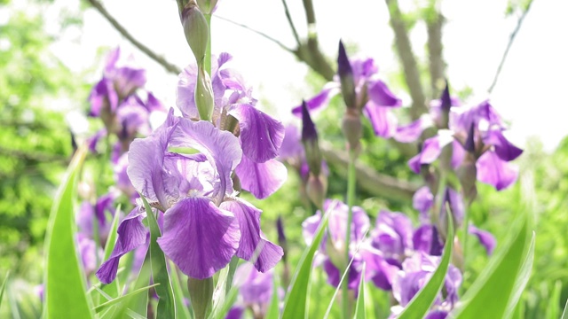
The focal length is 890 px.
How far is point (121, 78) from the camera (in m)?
1.185
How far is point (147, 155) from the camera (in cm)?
59.2
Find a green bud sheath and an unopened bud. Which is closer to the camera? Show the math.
Green bud sheath: at (204, 95), depth: about 59.6 cm
Unopened bud: at (311, 142), depth: about 91.8 cm
Depths: 59.6 < 91.8
Closer to the camera: green bud sheath
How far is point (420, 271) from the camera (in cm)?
77.3
